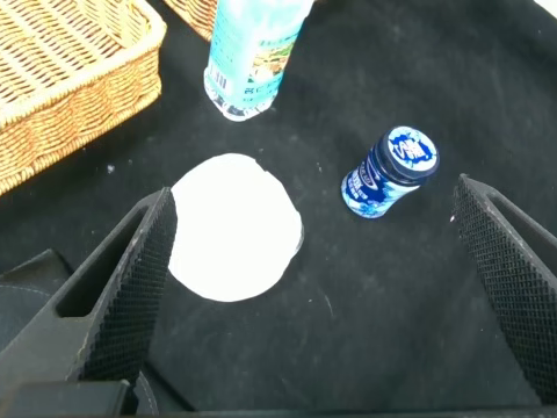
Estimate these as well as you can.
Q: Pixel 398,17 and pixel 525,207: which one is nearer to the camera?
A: pixel 525,207
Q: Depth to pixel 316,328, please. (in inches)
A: 11.1 in
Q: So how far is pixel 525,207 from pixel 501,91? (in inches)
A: 6.7 in
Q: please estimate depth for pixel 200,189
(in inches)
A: 10.6 in
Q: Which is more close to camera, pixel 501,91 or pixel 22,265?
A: pixel 22,265
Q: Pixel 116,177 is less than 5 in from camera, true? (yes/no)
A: no
